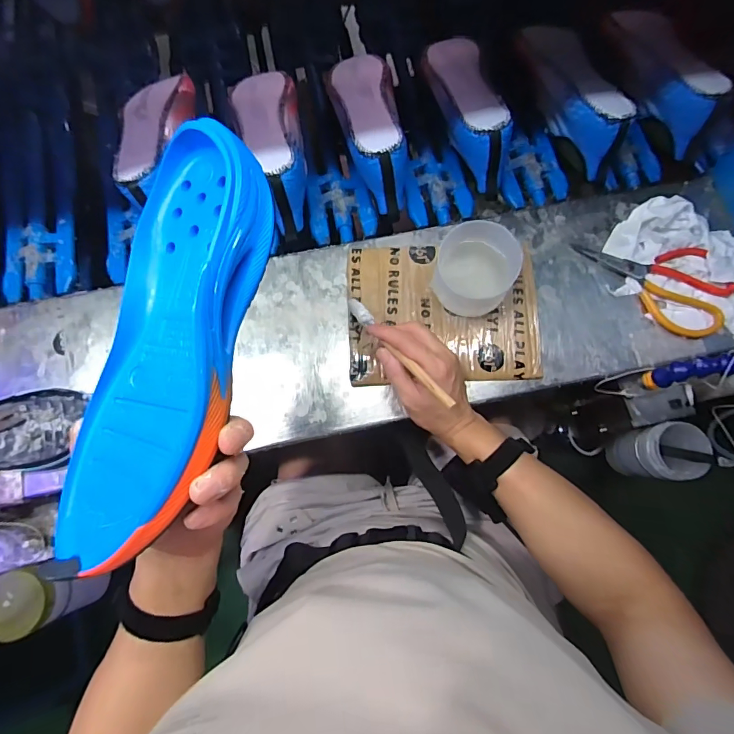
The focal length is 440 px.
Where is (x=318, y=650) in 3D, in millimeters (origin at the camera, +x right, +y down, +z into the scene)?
(-30, 177, 279)

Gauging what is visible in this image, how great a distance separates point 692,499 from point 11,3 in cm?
191.1

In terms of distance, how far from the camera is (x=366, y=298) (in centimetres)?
54.5

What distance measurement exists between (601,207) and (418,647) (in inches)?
22.48

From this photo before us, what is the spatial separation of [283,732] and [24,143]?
798 mm

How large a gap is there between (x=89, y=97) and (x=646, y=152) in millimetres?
857

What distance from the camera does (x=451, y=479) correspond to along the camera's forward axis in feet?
1.679

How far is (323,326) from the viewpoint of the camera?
0.545m

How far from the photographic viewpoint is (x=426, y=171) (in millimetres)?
635

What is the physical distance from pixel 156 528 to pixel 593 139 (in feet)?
2.196

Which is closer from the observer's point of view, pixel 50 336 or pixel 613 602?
pixel 613 602

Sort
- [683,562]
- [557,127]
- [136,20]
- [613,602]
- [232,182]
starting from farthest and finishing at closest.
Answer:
[683,562] > [136,20] > [557,127] > [613,602] > [232,182]

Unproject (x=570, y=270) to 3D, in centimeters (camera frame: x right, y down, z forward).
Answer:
(26.5, -12.6, 56.2)

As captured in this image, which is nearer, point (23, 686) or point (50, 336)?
point (50, 336)

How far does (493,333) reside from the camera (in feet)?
1.753

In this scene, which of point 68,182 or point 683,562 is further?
point 683,562

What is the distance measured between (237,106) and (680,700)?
2.451 feet

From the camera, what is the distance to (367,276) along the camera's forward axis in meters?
0.552

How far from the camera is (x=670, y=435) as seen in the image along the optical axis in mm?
589

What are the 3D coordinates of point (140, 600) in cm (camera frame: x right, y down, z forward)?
(-17.6, 18.2, 35.1)

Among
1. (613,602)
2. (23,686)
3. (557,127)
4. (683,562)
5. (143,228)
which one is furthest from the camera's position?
(683,562)

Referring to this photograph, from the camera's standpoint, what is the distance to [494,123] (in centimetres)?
53.5

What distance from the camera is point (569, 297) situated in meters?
0.556
